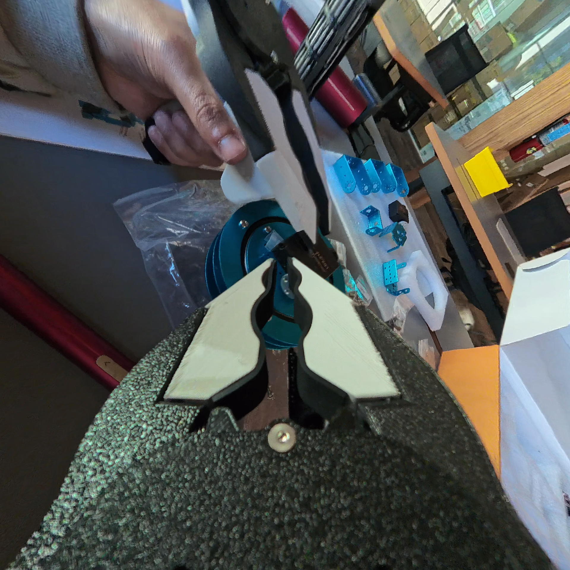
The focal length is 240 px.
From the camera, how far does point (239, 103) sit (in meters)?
0.121

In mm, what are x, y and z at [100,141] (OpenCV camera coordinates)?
(-162, -126, 210)

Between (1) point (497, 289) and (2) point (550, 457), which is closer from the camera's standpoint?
(2) point (550, 457)

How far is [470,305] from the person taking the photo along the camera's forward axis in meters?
2.736

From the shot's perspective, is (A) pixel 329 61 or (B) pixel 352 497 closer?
(B) pixel 352 497

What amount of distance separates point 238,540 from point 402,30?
2.206 m

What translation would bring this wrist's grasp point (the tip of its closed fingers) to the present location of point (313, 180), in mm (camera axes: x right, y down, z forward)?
(22, -62, 24)

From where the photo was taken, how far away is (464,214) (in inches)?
44.65

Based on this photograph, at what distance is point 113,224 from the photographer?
0.194 metres

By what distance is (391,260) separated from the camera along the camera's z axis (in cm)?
39.9

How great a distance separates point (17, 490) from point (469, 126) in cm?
461.4

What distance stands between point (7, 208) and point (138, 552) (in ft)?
0.737

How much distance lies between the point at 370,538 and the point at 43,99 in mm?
323

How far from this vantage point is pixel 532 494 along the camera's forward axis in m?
0.321

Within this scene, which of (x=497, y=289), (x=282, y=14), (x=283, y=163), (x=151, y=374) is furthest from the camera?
(x=497, y=289)

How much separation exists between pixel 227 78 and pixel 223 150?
0.115ft

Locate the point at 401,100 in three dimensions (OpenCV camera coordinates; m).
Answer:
(1.037, -1.643, 2.133)

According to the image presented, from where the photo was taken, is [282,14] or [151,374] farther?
[282,14]

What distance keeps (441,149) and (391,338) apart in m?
1.305

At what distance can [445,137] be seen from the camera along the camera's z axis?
3.738ft

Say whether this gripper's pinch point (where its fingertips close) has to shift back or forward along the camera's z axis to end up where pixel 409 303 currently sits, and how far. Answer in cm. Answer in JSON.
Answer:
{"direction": "forward", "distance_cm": 26.0}

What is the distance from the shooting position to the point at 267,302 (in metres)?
0.104

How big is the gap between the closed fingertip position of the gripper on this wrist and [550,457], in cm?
60.2

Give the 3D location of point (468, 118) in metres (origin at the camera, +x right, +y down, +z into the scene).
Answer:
(2.452, -2.226, 3.194)

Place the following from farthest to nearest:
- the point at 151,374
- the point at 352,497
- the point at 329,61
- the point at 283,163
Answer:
the point at 329,61
the point at 283,163
the point at 151,374
the point at 352,497

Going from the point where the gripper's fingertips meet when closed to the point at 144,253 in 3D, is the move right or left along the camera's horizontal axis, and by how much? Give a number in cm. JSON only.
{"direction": "left", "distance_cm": 11.6}

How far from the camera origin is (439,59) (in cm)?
198.4
